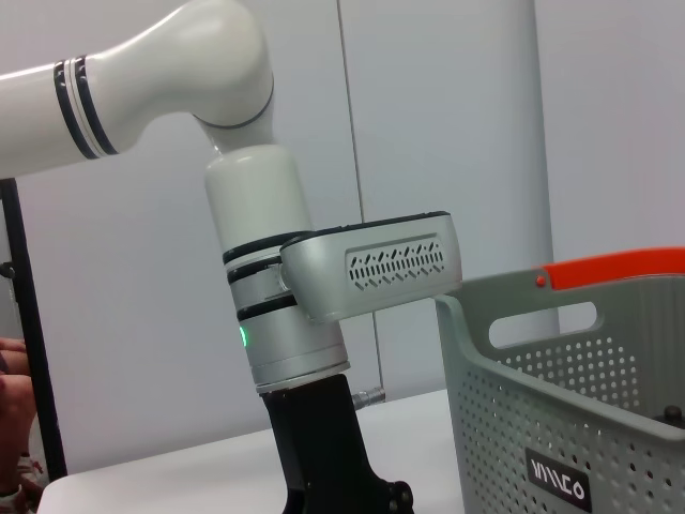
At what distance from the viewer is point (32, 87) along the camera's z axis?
397 millimetres

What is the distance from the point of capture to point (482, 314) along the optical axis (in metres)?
0.544

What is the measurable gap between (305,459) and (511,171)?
59.1 cm

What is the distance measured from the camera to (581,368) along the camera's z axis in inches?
22.77

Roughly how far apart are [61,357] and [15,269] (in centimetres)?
11.0

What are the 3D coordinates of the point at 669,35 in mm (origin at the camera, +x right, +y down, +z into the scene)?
(327, -228, 667)

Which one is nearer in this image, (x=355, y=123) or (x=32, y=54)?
(x=32, y=54)

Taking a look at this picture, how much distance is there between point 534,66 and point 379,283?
1.968 feet

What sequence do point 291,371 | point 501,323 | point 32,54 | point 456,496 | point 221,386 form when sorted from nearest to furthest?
1. point 291,371
2. point 456,496
3. point 32,54
4. point 221,386
5. point 501,323

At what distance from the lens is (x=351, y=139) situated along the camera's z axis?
32.05 inches

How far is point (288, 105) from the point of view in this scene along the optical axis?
2.574ft

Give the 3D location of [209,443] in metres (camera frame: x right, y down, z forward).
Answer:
(-0.167, 0.220, 0.776)

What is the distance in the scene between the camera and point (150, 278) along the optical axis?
0.762 m

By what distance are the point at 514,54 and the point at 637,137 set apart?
22.0cm

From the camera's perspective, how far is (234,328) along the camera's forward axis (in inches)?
31.45

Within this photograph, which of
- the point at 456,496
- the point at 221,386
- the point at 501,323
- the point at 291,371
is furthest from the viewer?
the point at 501,323

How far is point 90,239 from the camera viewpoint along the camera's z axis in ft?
2.420

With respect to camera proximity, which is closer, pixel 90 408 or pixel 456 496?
pixel 456 496

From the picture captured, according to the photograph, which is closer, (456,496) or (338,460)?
(338,460)

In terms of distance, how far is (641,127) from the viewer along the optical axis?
0.718 m

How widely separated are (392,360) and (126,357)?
0.336m

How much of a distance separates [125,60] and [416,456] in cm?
46.8

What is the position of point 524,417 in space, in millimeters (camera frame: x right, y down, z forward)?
(105, 95, 390)
